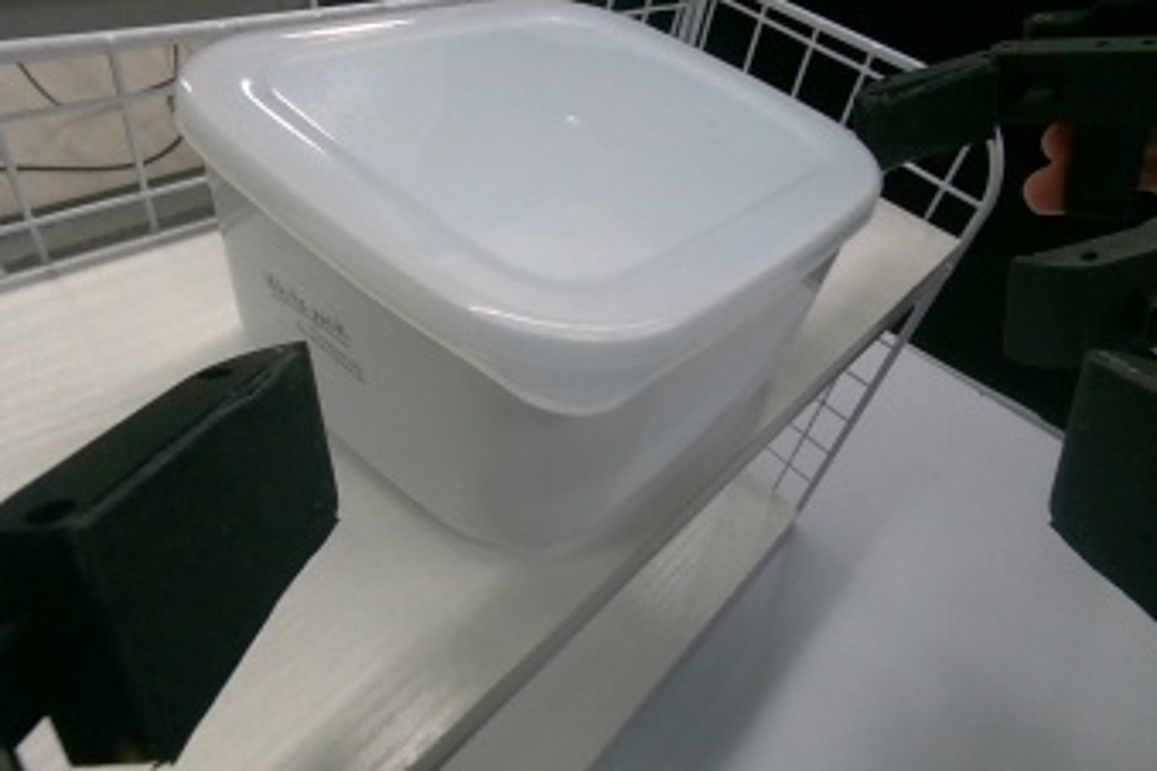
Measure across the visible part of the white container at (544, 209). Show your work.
True size ~ 13.8 cm
Edges: (184, 73), (758, 387)
Size in pixels = sqrt((758 - 184)**2 + (387 - 73)**2) = 654 px
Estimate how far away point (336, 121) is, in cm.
13.2
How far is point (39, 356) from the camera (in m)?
0.16
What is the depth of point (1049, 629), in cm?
42.4
